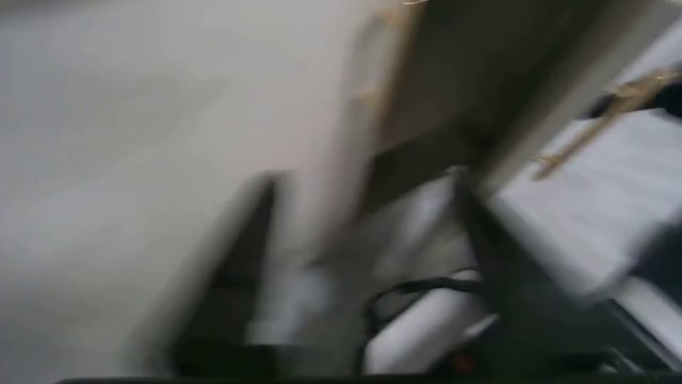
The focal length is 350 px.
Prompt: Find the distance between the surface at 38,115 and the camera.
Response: 29.4 centimeters.

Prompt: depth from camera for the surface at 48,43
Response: 26.7 centimeters.

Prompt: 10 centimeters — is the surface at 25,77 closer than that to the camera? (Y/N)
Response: N.

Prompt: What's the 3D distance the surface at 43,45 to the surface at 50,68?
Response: 1.9 centimeters.

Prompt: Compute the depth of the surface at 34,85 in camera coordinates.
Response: 28.1 centimeters.

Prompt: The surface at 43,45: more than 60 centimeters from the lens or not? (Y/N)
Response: N.

